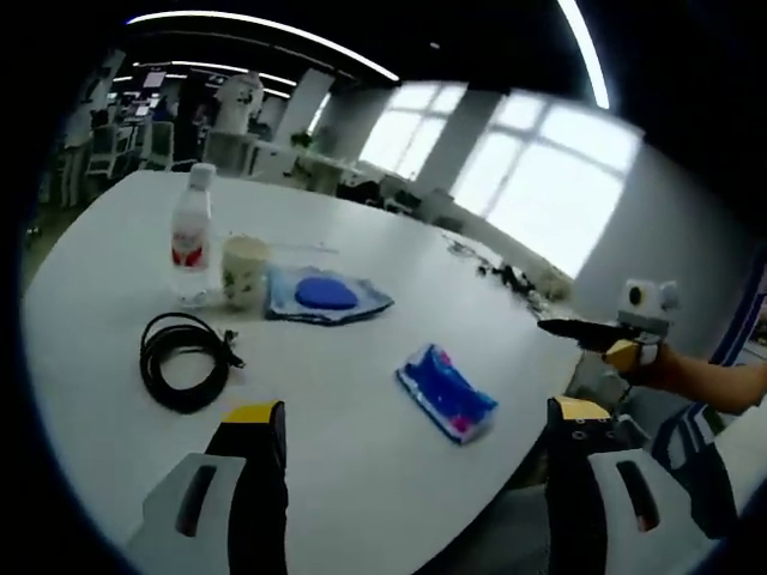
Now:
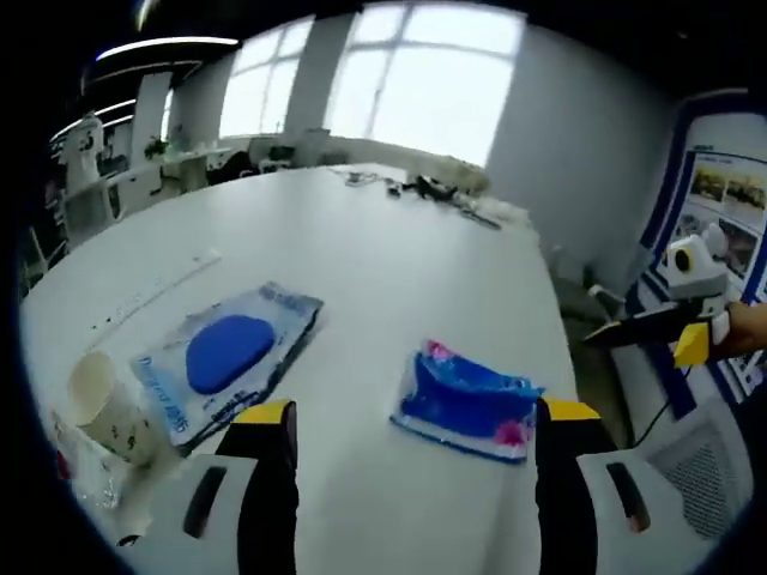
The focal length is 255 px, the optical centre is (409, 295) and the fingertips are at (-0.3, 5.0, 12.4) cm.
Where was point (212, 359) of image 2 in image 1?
[314, 292]
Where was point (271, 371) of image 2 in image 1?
[344, 316]
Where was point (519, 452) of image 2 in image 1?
[459, 435]
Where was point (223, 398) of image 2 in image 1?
[311, 311]
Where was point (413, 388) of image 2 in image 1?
[418, 361]
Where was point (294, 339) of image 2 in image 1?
[366, 310]
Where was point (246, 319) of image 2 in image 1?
[344, 287]
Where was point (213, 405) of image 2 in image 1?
[304, 310]
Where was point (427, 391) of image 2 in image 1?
[424, 367]
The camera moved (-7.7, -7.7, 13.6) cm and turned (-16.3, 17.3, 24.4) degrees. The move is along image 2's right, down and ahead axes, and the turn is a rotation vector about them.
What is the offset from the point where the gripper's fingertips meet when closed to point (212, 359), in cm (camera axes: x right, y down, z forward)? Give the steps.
Match in image 1: (314, 292)
Lens distortion: too large to triangulate
Depth ≈ 18.1 cm
Right of the camera ≈ -18.6 cm
Down from the camera ≈ 6.1 cm
Offset = (right, down, depth) − fingertips = (-18.6, 6.1, 18.1) − (-0.3, 5.0, 12.4) = (-18.3, 1.1, 5.7) cm
Between the fingers? no
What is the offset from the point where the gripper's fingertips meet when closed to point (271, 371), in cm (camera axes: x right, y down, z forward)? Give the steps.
Match in image 1: (344, 316)
Lens distortion: too large to triangulate
Depth ≈ 19.9 cm
Right of the camera ≈ -12.5 cm
Down from the camera ≈ 6.9 cm
Offset = (right, down, depth) − fingertips = (-12.5, 6.9, 19.9) − (-0.3, 5.0, 12.4) = (-12.2, 1.9, 7.5) cm
Between the fingers? no
